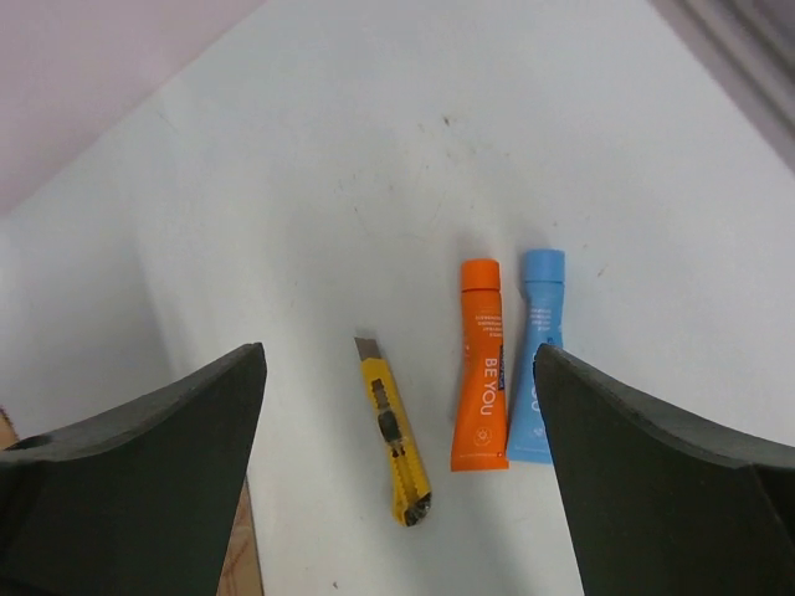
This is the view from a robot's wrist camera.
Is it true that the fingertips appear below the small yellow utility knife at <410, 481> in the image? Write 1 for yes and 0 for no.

0

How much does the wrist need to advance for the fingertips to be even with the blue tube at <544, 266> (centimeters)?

Approximately 14.4 cm

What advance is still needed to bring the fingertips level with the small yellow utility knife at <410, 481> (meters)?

Approximately 0.035 m

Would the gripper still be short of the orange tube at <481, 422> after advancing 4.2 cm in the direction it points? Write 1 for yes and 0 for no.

1

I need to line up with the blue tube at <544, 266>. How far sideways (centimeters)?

Right 9.6 cm

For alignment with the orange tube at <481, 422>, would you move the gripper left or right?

Right

